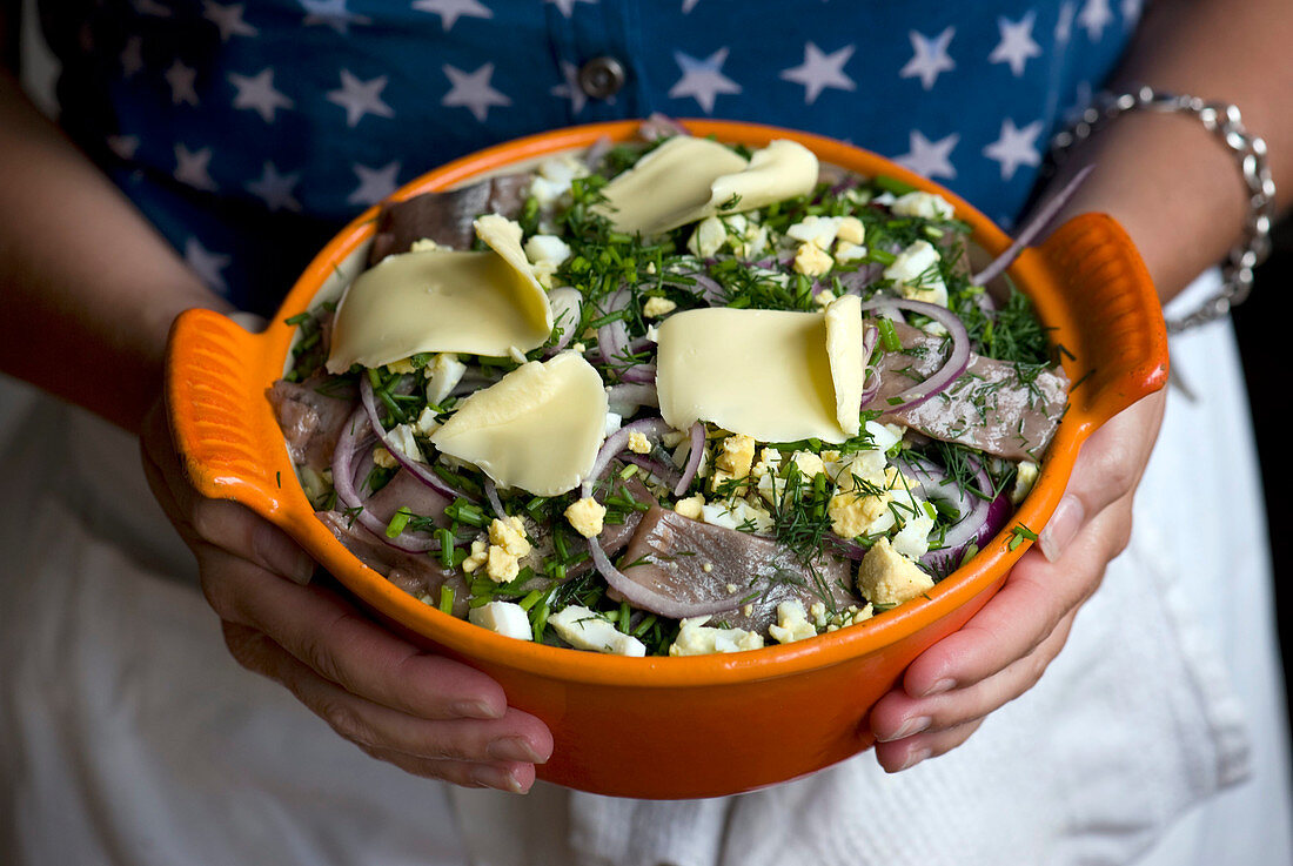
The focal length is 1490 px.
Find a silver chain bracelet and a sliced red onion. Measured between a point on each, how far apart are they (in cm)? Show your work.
Silver chain bracelet: pixel (1248, 166), depth ≈ 55.0 cm
Sliced red onion: pixel (650, 595), depth ≈ 38.3 cm
Gap across the image ≈ 26.1 cm
Depth gap = 55.0 - 38.3 = 16.7 cm
Total distance = sqrt(gap across the image^2 + depth gap^2) = sqrt(26.1^2 + 16.7^2) = 31.0 cm
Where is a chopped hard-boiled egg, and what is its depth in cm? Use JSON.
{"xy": [594, 632], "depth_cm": 37.4}
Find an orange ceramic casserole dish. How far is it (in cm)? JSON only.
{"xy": [680, 695], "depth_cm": 36.8}
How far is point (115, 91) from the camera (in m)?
0.567
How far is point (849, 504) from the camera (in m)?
0.380
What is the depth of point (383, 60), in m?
0.530
